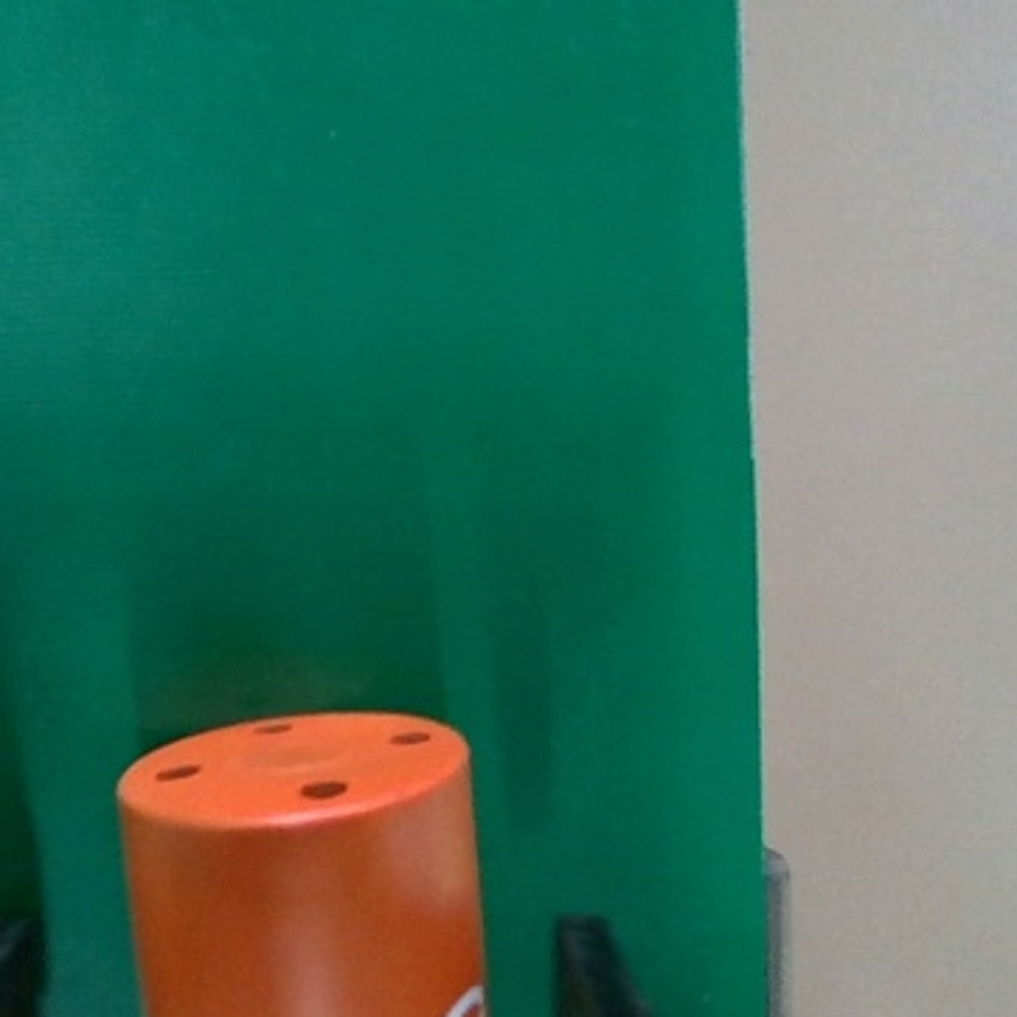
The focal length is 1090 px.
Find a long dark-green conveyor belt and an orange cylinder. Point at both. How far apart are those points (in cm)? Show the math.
Long dark-green conveyor belt: at (231, 282), depth ≈ 15.4 cm
Orange cylinder: at (299, 852), depth ≈ 11.4 cm
Offset across the image ≈ 7.1 cm
Depth offset = 15.4 − 11.4 = 4.0 cm
Distance = √(offset across the image² + depth offset²) = √(7.1² + 4.0²) = 8.1 cm
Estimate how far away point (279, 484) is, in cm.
15.9
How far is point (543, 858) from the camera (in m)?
0.175
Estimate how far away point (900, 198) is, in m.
0.261
